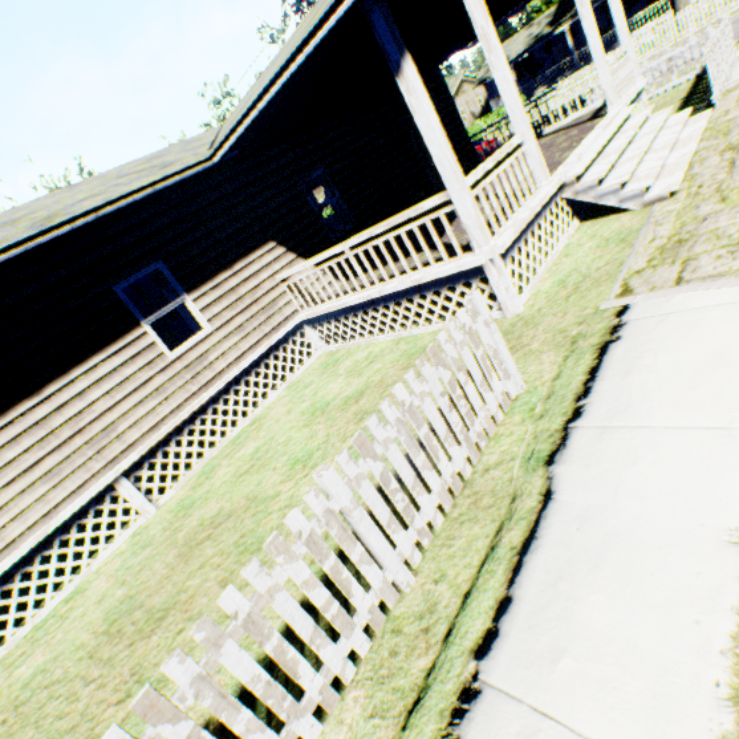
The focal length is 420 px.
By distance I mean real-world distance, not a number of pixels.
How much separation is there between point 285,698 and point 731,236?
6480 mm

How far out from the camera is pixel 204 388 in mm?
8168

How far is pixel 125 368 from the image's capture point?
725 centimetres

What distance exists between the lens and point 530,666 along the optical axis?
97.9 inches

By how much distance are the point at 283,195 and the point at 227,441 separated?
5.70m

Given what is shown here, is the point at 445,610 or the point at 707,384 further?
the point at 707,384

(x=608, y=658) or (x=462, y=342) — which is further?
(x=462, y=342)

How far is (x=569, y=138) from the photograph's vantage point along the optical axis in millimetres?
10720

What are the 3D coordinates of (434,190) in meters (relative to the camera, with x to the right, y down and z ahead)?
(2.03, -5.70, 13.60)

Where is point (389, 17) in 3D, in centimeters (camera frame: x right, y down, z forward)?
(22, -417, 504)

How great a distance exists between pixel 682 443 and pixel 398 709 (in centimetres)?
268

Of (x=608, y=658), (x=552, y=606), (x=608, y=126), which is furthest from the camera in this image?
(x=608, y=126)

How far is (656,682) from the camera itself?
217 centimetres

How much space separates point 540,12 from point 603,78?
58.2 meters

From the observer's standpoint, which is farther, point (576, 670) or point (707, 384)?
point (707, 384)

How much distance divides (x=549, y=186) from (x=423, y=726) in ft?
25.1

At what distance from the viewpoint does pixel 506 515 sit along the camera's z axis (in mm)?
3524

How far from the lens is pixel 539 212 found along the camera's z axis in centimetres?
741

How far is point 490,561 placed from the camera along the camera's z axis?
10.4 ft

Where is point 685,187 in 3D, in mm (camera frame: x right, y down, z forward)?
(5115, -2960, 7168)

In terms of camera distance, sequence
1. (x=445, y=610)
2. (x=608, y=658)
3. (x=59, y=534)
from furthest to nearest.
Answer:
(x=59, y=534) > (x=445, y=610) > (x=608, y=658)

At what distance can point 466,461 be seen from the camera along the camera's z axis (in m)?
4.06

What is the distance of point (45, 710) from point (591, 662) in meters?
5.58
